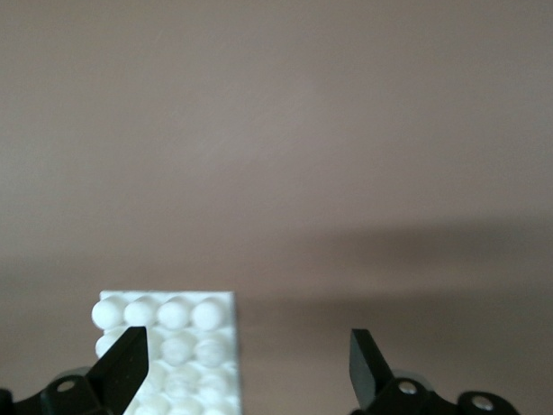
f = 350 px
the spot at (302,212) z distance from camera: 29 centimeters
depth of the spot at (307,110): 28 centimeters
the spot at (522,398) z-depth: 26 centimeters
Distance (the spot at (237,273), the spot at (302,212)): 8 centimeters
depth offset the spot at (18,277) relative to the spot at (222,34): 5 centimeters
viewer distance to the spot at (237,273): 30 centimeters
